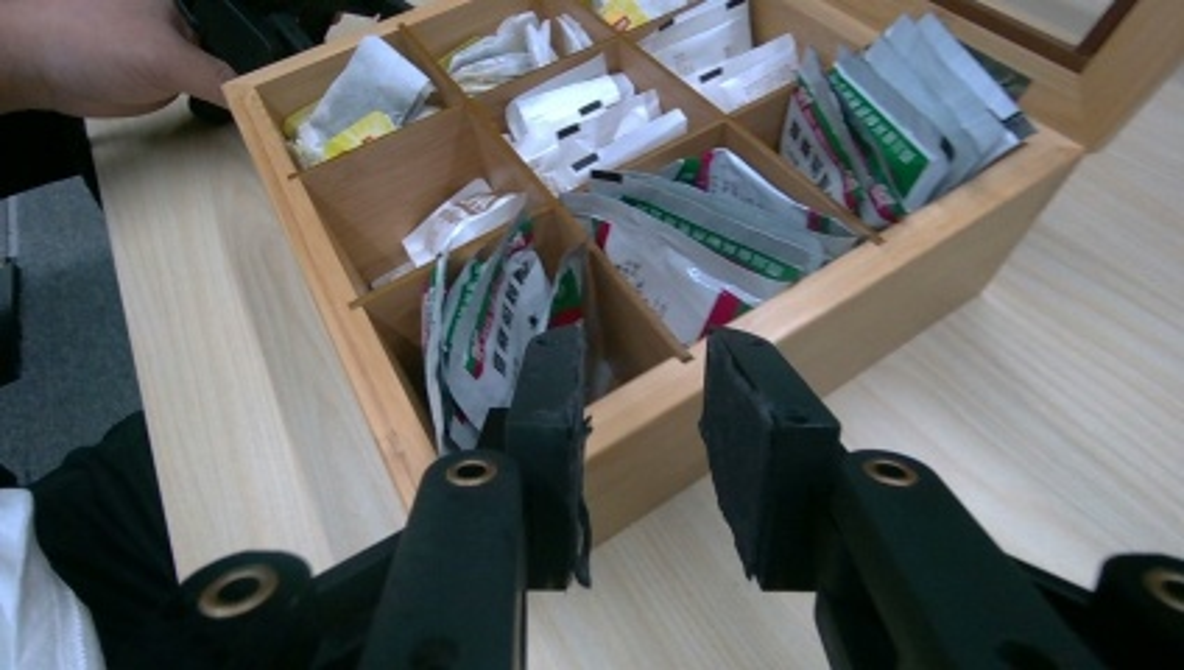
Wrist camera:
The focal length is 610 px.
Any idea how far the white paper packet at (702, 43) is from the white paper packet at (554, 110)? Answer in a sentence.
Taking depth into account, the white paper packet at (702, 43) and the white paper packet at (554, 110) are 7.5 centimeters apart.

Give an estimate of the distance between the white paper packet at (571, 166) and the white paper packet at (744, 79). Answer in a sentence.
Measured point to point, the white paper packet at (571, 166) and the white paper packet at (744, 79) are 9.7 centimeters apart.

